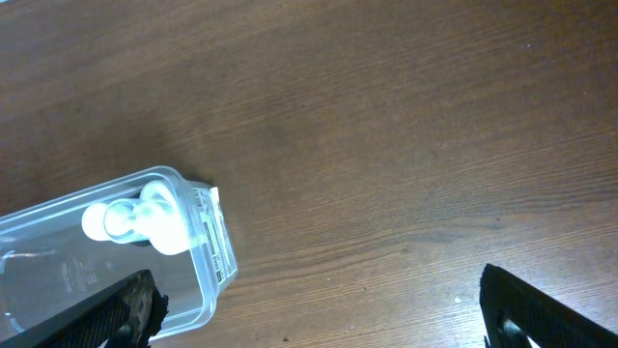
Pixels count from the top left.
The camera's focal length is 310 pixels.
The off-center distance of the container at [61, 266] from the gripper centerline is 29 centimetres left.
The forward distance from the fingertips along the tool axis to the container at [61, 266] is 21 centimetres.
